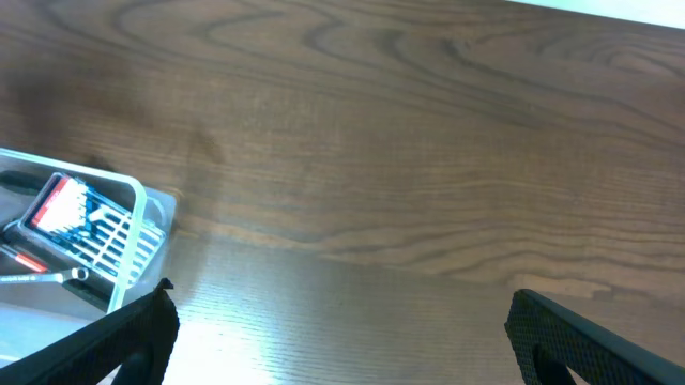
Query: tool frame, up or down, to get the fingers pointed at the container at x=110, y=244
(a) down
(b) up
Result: (a)
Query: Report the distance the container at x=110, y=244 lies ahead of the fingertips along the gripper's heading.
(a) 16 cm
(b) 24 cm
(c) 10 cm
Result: (b)
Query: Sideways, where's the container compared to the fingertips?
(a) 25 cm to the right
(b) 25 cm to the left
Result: (b)
